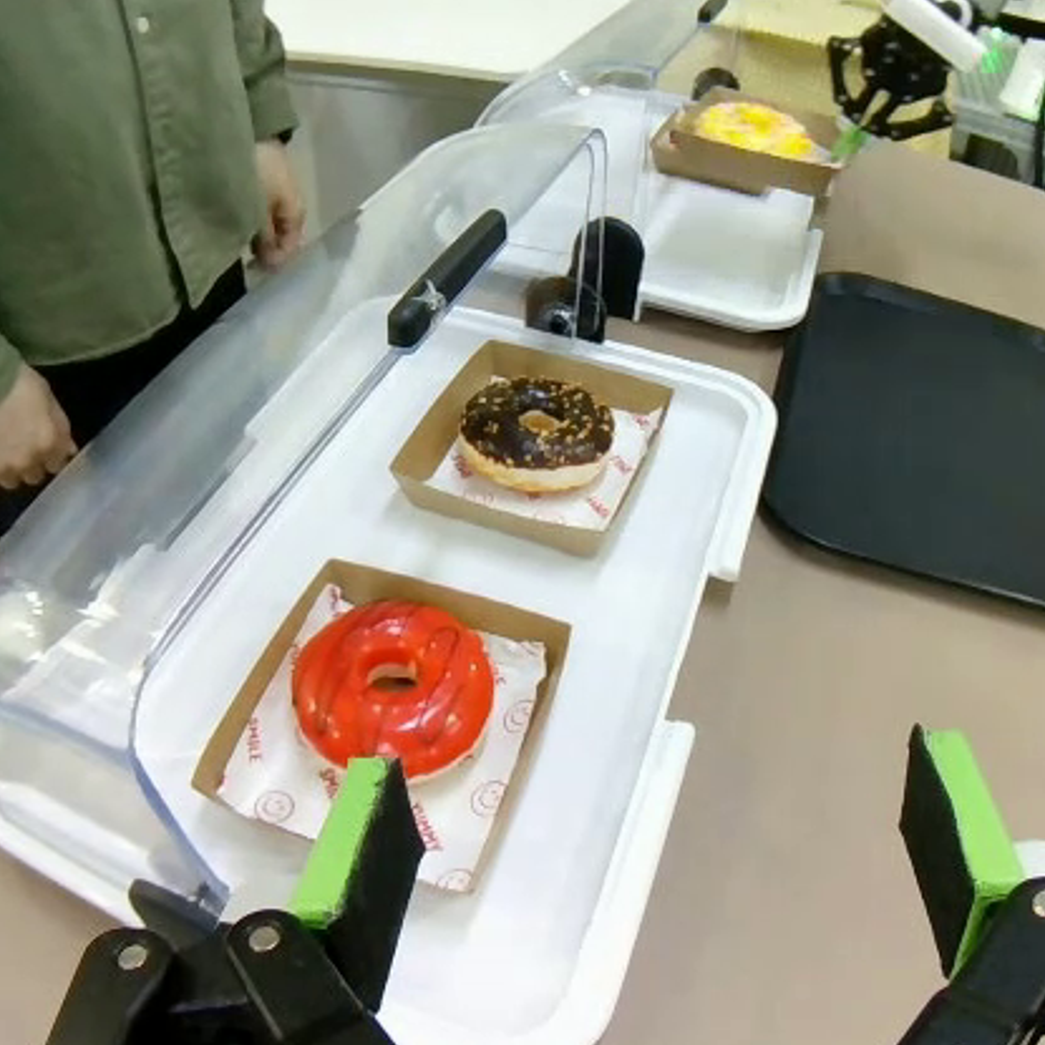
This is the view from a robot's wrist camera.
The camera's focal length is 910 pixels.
To pick up the chocolate donut at (535, 436), how wide is it across?
[A] 6.5 inches
[B] 3.7 inches
B
Give me the range from the camera to the red donut at (396, 676).
[A] 17.0 inches
[B] 30.3 inches
A
Find the depth of the chocolate donut at (535, 436).
[A] 22.2 inches
[B] 11.3 inches
A
what depth is the black tray at (945, 439) at
[A] 57.6 inches
[B] 26.5 inches
B
